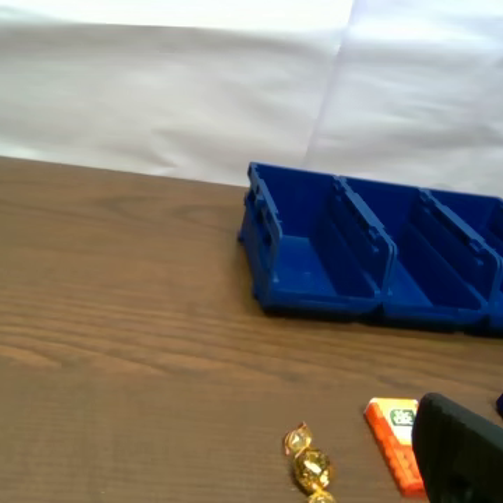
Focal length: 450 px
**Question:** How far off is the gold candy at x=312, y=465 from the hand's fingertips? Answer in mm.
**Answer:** approx. 208 mm

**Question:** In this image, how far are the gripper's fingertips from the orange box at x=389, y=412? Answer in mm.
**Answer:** approx. 264 mm

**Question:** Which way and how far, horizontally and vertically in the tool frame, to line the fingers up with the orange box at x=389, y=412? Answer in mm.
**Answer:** right 129 mm, then down 162 mm

